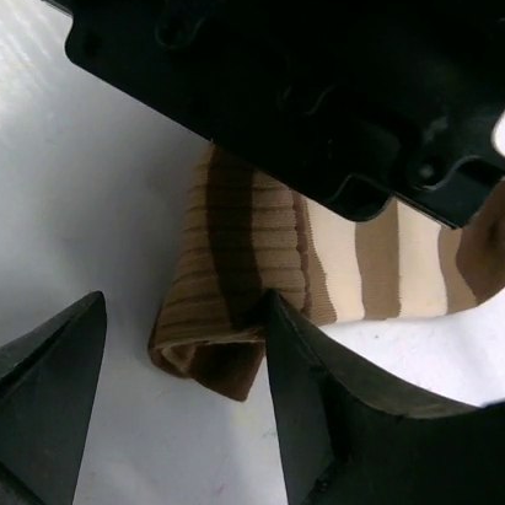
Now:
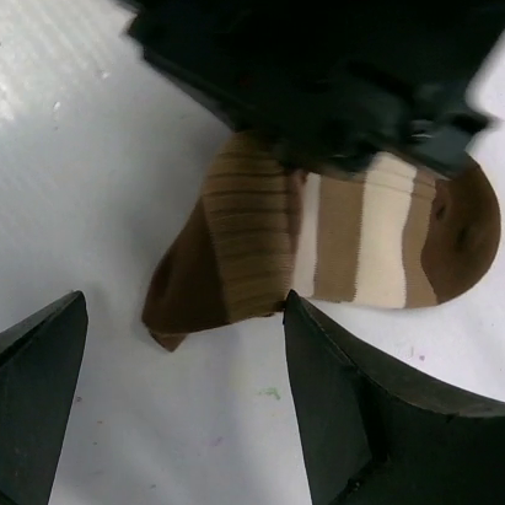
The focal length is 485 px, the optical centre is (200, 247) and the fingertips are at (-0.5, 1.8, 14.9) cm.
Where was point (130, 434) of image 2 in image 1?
[129, 475]
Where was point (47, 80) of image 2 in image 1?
[40, 85]
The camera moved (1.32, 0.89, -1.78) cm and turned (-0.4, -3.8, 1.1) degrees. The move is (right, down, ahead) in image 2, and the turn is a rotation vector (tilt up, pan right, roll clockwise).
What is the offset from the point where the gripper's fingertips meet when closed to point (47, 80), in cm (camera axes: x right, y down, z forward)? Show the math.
Same point in image 1: (40, 85)
Lens distortion: small
Without the rotation = (40, 85) rotated by (0.4, 3.8, -1.1) degrees = (72, 87)
Shift in x = 72 - 47 = 25 px
Pixels from centre = 72 - 200 = -128 px
Depth = (focal length * move right - pixels from centre * move ahead) / shift = (485 * 1.32 - (-128) * (-1.78)) / 25 = (640.2 - 227.84) / 25 = 412.36 / 25 = 16.5 cm
Right of the camera = (x - centre x) * depth / focal length = (47 - 200) * 16.5 / 485 = -5.2 cm
Down from the camera = (y - centre y) * depth / focal length = (80 - 247) * 16.5 / 485 = -5.7 cm
Offset = (right, down, depth) - fingertips = (-5.2, -5.7, 16.5) - (-0.5, 1.8, 14.9) = (-4.7, -7.5, 1.6) cm
Between the fingers? no
